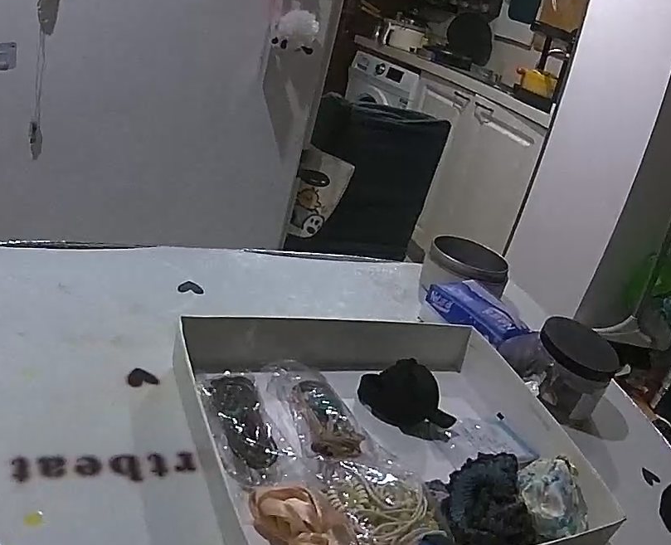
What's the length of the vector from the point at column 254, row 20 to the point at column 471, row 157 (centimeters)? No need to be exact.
152 cm
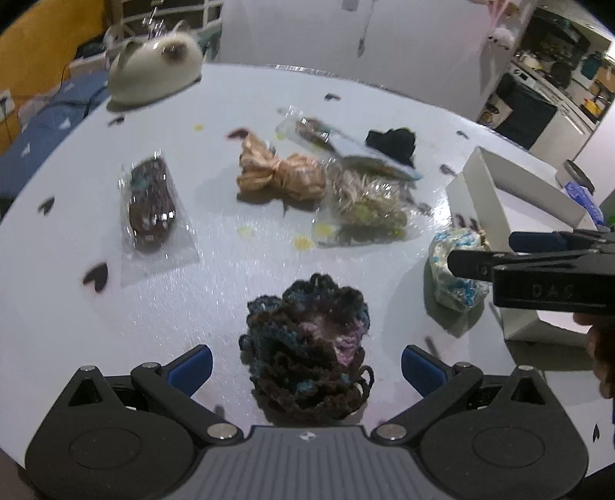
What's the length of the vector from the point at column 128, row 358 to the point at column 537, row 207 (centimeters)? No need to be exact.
61 cm
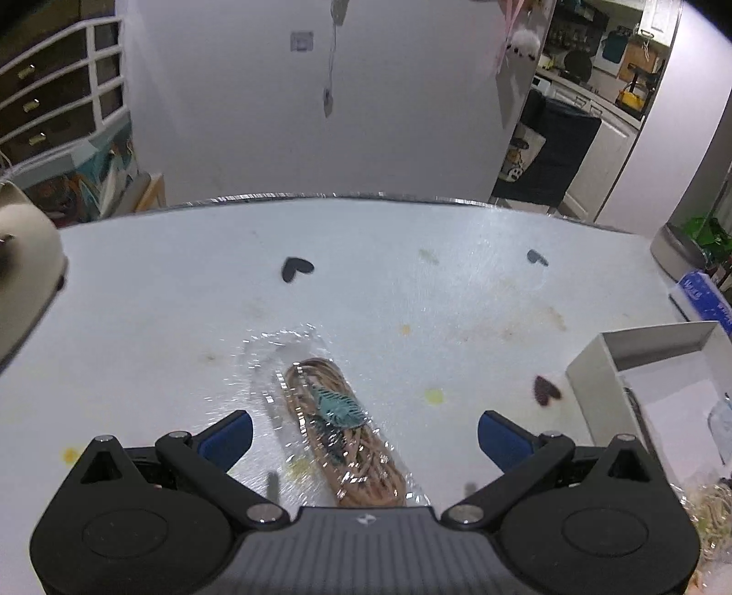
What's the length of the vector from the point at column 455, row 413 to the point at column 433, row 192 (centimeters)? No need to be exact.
98 cm
